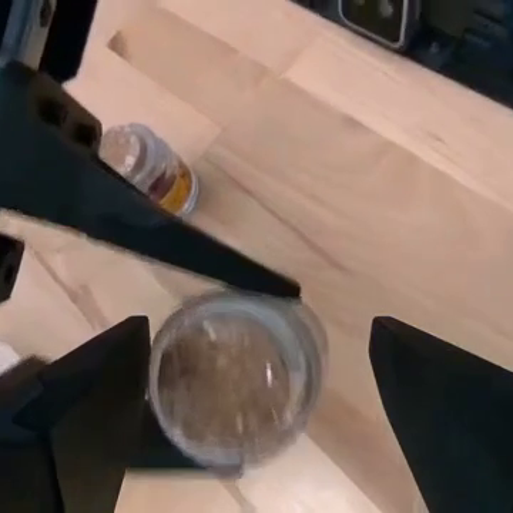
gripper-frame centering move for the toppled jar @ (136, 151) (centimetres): left 5.2, up 2.8
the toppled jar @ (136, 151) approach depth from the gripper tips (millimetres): 136
